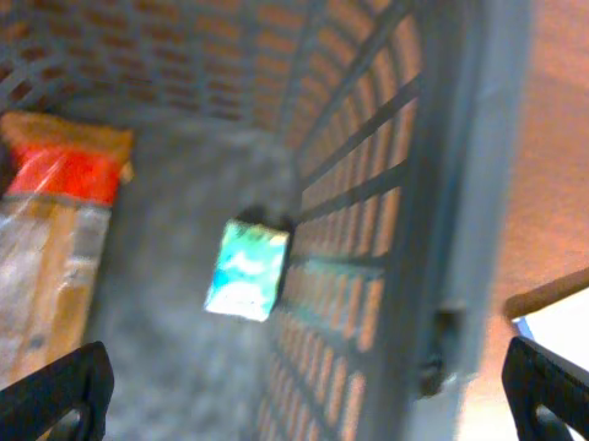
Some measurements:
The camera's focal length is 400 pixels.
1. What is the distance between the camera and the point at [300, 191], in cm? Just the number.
35.7
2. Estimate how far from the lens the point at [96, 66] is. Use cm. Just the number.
30.0
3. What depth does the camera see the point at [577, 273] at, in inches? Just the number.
16.2
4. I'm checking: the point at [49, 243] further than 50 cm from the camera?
No
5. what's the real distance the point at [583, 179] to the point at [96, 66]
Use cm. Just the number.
48.8
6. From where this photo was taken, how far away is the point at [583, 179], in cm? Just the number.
42.4
